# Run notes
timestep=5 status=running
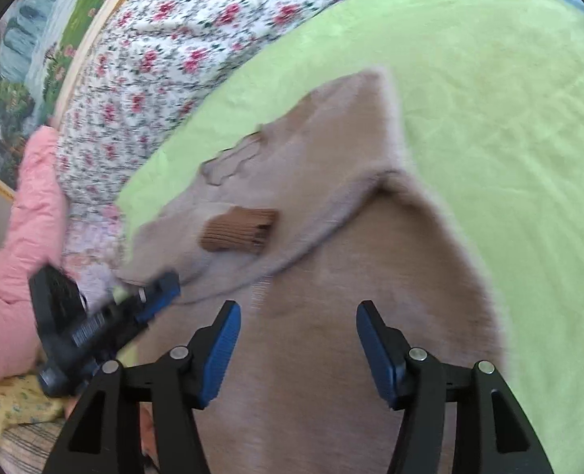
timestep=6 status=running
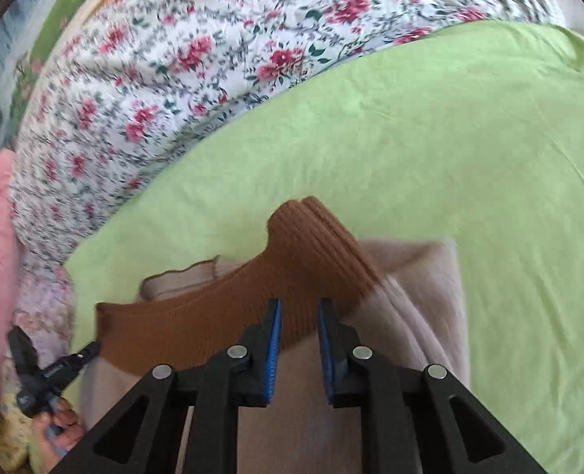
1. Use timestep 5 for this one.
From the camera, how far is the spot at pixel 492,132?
The spot at pixel 492,132 appears at a camera distance of 119 millimetres.
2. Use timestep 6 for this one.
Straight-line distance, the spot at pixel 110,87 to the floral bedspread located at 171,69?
Measured point to point, the spot at pixel 110,87 and the floral bedspread located at 171,69 are 98 millimetres apart.
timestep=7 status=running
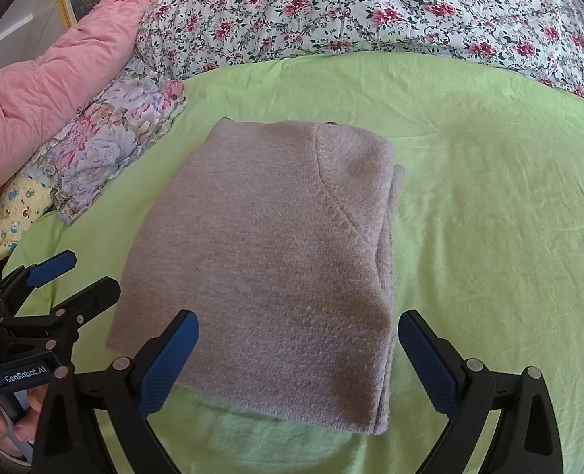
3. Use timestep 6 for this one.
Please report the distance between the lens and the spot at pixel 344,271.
Judging by eye, the spot at pixel 344,271 is 127 millimetres from the camera.
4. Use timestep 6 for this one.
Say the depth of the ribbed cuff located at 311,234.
The distance between the lens and the ribbed cuff located at 311,234 is 148 millimetres.
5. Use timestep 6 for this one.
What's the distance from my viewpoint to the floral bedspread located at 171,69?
The estimated depth of the floral bedspread located at 171,69 from the camera is 216 millimetres.
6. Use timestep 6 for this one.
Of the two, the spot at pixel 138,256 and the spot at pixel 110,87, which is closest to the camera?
The spot at pixel 138,256 and the spot at pixel 110,87 differ in depth, and the closer of them is the spot at pixel 110,87.
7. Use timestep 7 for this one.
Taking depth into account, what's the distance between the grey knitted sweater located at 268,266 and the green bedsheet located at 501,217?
Measured point to point, the grey knitted sweater located at 268,266 and the green bedsheet located at 501,217 are 222 millimetres apart.
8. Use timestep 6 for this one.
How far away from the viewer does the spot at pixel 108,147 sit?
The spot at pixel 108,147 sits 266 millimetres from the camera.
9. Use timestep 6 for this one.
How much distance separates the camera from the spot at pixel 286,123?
Along the camera's viewing axis, the spot at pixel 286,123 is 257 millimetres out.
